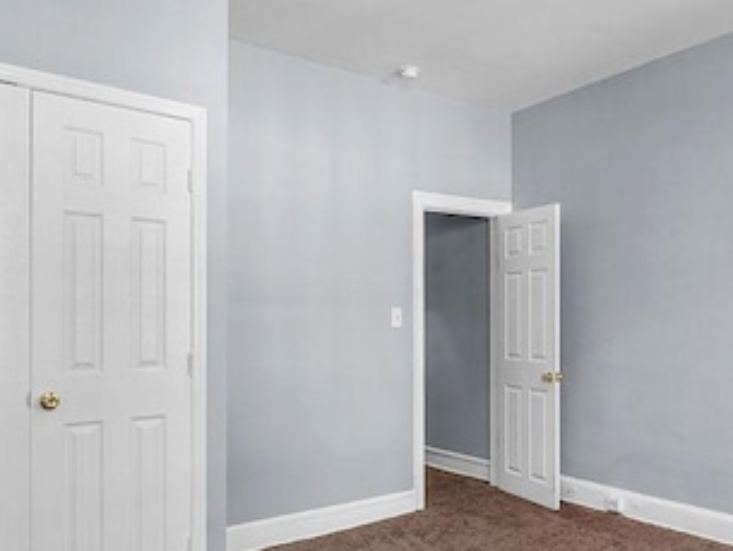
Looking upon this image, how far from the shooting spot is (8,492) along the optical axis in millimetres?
2734

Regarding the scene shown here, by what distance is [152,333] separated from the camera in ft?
10.1

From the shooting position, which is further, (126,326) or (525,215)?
(525,215)

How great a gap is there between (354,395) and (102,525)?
174cm

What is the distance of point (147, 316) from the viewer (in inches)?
121

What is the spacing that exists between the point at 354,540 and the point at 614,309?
219cm

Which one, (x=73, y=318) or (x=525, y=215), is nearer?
(x=73, y=318)

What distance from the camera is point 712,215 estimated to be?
142 inches

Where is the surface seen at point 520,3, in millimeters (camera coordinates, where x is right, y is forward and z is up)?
(791, 3433, 1341)

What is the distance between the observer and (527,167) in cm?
500

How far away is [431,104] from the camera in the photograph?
480 cm

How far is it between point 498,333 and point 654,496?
1687mm

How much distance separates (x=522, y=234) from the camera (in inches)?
184

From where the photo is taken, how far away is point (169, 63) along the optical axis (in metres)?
3.24

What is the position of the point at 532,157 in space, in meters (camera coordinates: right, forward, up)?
(1.25, 4.96, 0.87)

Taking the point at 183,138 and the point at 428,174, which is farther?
the point at 428,174

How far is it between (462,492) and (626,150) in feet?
8.80

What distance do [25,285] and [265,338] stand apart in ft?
4.73

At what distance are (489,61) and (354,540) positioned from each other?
9.77ft

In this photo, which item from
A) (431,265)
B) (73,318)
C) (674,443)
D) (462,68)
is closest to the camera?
(73,318)

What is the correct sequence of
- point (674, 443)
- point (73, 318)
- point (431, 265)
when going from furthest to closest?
point (431, 265), point (674, 443), point (73, 318)

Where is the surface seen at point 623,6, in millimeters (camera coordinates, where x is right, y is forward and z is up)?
(1317, 3380, 1362)

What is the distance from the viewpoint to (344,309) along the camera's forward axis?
4.34 metres
